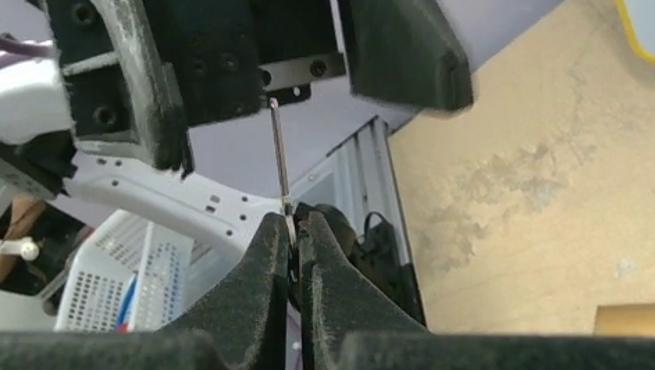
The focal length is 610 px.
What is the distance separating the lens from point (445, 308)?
1.869 ft

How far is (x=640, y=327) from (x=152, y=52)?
0.396m

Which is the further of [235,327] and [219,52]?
[219,52]

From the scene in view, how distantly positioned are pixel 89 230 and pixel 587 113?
4.774 feet

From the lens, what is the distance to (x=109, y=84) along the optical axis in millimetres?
167

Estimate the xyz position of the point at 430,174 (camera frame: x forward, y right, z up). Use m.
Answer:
(0.691, 0.115, 0.012)

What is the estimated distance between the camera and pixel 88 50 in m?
0.167

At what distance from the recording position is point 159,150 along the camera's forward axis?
119mm

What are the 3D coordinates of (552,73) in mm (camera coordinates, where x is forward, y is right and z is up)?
(631, 233, 117)

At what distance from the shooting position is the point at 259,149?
0.861 meters

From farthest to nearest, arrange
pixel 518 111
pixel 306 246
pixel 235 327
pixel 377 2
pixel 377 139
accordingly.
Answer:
pixel 377 139 → pixel 518 111 → pixel 377 2 → pixel 306 246 → pixel 235 327

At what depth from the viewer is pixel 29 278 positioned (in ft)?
5.889

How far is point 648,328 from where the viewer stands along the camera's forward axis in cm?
40.8

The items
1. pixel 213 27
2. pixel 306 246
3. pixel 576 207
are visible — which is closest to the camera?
pixel 306 246

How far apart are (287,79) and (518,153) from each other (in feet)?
1.483

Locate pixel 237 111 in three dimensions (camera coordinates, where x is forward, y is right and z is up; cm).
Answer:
(19.2, -2.9, 2.3)

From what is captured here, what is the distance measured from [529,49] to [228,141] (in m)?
0.413

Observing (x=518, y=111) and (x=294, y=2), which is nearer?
(x=294, y=2)

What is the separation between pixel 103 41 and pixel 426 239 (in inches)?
20.00

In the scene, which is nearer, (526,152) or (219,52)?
(219,52)

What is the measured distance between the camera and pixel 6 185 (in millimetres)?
1179

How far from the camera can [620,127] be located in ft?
1.744

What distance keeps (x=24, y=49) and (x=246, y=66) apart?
0.298m
